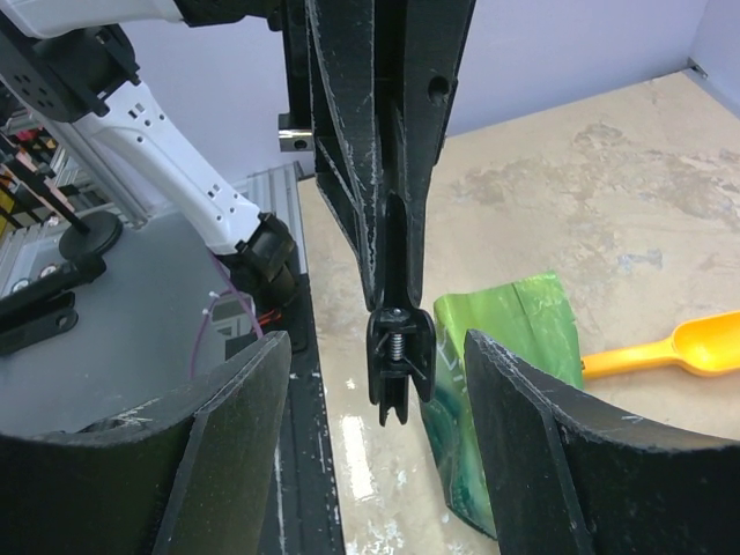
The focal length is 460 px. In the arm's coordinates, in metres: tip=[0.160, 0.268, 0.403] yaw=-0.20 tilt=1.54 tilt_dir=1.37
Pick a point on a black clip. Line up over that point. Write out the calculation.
Black clip: pixel (401, 338)
Going straight down, the gripper lands at: (383, 360)
Gap right in the picture ≈ 0.007 m
Gap up in the picture ≈ 0.006 m
Picture right, in the arm's axes = (cos(yaw), sin(yaw)) = (cos(-0.20), sin(-0.20)) = (0.980, -0.199)
Picture up, in the arm's axes = (-sin(yaw), cos(yaw)) = (0.199, 0.980)
Move = gap right × picture right + gap up × picture up = 0.007 × (0.980, -0.199) + 0.006 × (0.199, 0.980) = (0.008, 0.004) m
Goal = tip + move = (0.160, 0.268) + (0.008, 0.004) = (0.168, 0.272) m
Distance to move = √(0.008² + 0.004²) = 0.009 m
Lined up already (within 0.02 m)? 0.009 < 0.02, so yes
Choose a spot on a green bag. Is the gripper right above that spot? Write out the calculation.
Green bag: pixel (525, 315)
Going straight down, the gripper lands at: (383, 360)
Gap right in the picture ≈ 0.084 m
Gap up in the picture ≈ 0.132 m
Picture right, in the arm's axes = (cos(yaw), sin(yaw)) = (cos(-0.20), sin(-0.20)) = (0.980, -0.199)
Picture up, in the arm's axes = (-sin(yaw), cos(yaw)) = (0.199, 0.980)
Move = gap right × picture right + gap up × picture up = 0.084 × (0.980, -0.199) + 0.132 × (0.199, 0.980) = (0.109, 0.113) m
Goal = tip + move = (0.160, 0.268) + (0.109, 0.113) = (0.269, 0.381) m
Distance to move = √(0.109² + 0.113²) = 0.157 m
Lined up (within 0.02 m)? 0.157 ≥ 0.02, so no
